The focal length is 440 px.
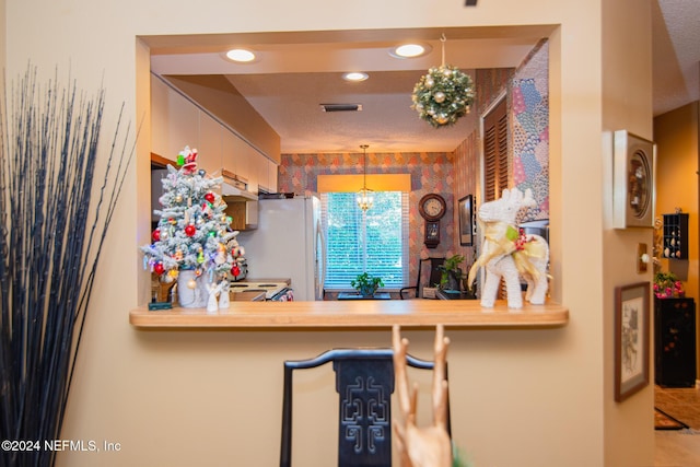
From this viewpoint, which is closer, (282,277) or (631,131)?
(631,131)

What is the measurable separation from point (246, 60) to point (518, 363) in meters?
1.93

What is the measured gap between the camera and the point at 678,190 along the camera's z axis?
12.7 ft

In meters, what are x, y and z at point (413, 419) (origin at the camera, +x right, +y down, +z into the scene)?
(0.08, 0.24, 0.57)

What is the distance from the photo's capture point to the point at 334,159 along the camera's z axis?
21.1 feet

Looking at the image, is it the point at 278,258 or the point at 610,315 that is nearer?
the point at 610,315

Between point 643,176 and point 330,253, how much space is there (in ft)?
16.4

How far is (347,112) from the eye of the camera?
4160 mm

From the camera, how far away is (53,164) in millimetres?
1511

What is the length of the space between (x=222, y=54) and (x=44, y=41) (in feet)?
2.53

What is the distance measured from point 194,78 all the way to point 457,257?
11.3ft

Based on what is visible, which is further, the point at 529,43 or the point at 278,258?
the point at 278,258

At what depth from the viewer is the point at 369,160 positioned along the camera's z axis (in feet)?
20.9

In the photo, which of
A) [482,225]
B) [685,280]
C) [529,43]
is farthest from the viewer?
[685,280]

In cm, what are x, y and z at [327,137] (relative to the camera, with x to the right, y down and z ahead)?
(-27, -116, 525)

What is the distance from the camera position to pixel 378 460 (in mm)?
1146

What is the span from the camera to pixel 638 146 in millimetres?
1631

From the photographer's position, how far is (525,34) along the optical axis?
1646mm

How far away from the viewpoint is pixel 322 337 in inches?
64.4

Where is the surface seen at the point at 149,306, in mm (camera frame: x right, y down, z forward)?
(-724, 264, 1571)

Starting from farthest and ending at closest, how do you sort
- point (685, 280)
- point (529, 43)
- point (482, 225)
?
1. point (685, 280)
2. point (529, 43)
3. point (482, 225)

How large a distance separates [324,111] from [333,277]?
295 cm

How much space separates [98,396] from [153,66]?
5.23 feet
